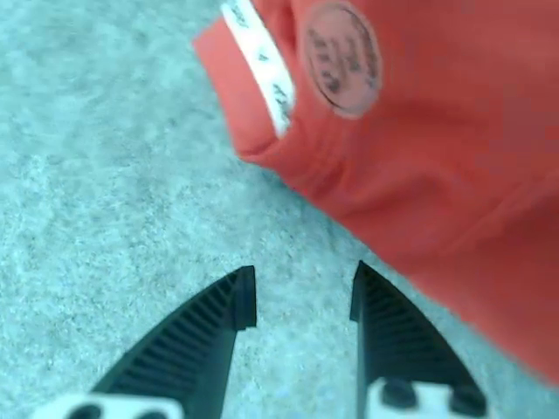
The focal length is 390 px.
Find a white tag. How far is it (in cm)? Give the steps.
Location: (257, 45)
Endpoints: (251, 69), (282, 56)
Span in pixels = √((282 - 251)² + (69 - 56)²) = 34 px
True span ≈ 1.0 cm
Distance from the camera = focal length × true span / span in pixels = 390 × 1.0 / 34 = 11.5 cm
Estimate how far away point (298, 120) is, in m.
0.124
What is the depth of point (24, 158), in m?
0.191
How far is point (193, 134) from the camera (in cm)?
16.9
